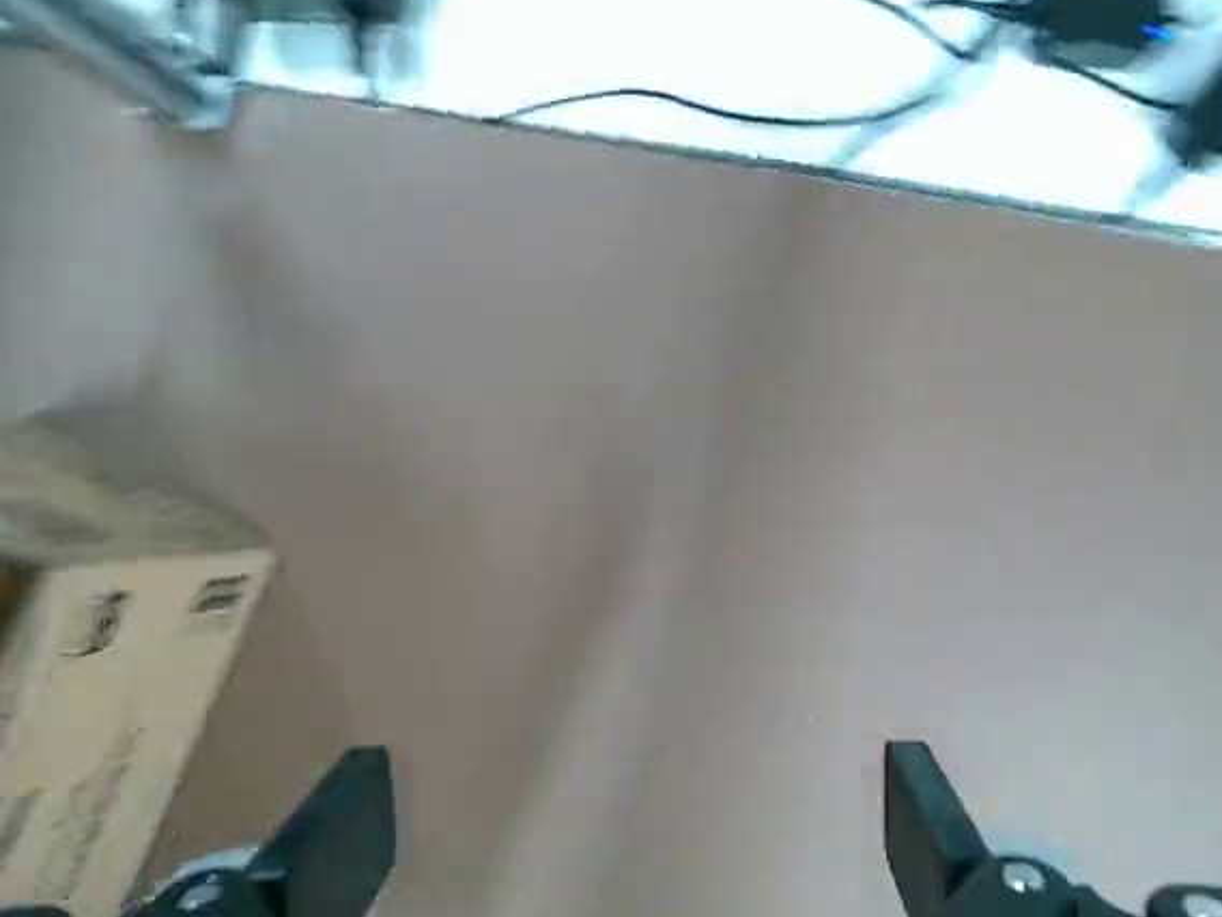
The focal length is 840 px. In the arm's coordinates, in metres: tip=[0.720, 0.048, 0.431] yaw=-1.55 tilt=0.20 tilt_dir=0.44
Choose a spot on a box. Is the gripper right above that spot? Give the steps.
Box: pixel (132, 582)
Where the gripper would land: (733, 577)
Gap right in the image: about -0.341 m
Gap up in the image: about 0.008 m
Image right, in the arm's axes = (cos(yaw), sin(yaw)) = (cos(-1.55), sin(-1.55)) = (0.021, -1.000)
Image up, in the arm's axes = (-sin(yaw), cos(yaw)) = (1.000, 0.021)
Move = gap right * image right + gap up * image up = -0.341 * (0.021, -1.000) + 0.008 * (1.000, 0.021) = (0.001, 0.341) m
Target = tip + move = (0.720, 0.048) + (0.001, 0.341) = (0.721, 0.389) m
Distance to move = sqrt(0.001^2 + 0.341^2) = 0.341 m
Lined up (within 0.02 m)? 0.341 >= 0.02, so no
